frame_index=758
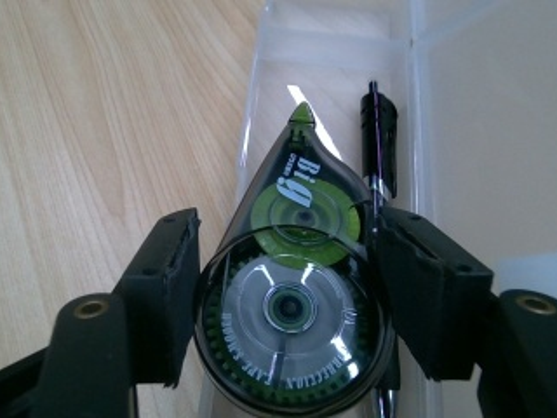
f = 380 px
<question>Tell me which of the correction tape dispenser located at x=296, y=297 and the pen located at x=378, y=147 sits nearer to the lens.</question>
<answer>correction tape dispenser</answer>
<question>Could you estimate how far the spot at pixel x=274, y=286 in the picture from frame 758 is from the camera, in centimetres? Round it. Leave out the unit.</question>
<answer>9</answer>
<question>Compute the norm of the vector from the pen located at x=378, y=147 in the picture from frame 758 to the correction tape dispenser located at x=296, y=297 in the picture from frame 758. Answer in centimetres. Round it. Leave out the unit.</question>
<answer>10</answer>
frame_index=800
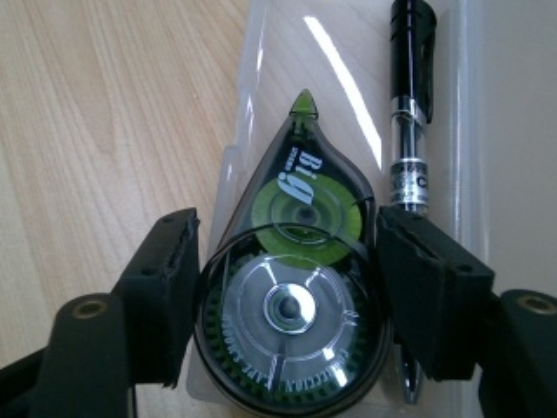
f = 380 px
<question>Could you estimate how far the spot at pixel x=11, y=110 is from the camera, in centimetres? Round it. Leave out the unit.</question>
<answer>14</answer>
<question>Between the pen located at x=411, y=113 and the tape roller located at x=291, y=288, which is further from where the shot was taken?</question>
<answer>pen</answer>
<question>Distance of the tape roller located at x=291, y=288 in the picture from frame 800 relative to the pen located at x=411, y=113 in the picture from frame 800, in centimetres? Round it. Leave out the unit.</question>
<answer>8</answer>
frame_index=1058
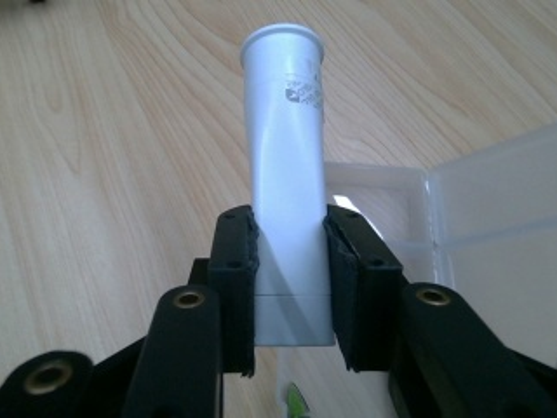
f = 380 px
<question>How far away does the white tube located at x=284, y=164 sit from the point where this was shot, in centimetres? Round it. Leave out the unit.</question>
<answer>8</answer>
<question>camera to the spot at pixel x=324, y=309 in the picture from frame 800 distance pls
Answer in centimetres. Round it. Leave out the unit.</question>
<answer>8</answer>
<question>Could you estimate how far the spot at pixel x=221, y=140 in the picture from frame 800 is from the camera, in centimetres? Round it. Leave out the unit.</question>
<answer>14</answer>
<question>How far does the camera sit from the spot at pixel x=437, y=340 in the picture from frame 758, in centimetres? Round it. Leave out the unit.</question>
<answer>7</answer>
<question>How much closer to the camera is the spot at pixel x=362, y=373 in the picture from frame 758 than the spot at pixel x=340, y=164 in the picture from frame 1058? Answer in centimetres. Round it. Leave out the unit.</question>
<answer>14</answer>
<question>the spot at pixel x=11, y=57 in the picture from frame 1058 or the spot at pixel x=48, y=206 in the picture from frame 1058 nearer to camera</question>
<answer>spot at pixel x=48, y=206 in the picture from frame 1058</answer>
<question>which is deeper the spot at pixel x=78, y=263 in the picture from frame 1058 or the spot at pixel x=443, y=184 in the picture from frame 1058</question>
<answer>spot at pixel x=443, y=184 in the picture from frame 1058</answer>
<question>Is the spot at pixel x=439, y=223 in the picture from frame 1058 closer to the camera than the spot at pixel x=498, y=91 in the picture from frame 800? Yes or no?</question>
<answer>no</answer>
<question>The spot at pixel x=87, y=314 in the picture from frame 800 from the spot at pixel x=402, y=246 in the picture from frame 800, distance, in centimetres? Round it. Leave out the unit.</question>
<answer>6</answer>
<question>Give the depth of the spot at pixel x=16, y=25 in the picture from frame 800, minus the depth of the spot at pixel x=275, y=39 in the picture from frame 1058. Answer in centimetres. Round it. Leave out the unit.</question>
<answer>7</answer>
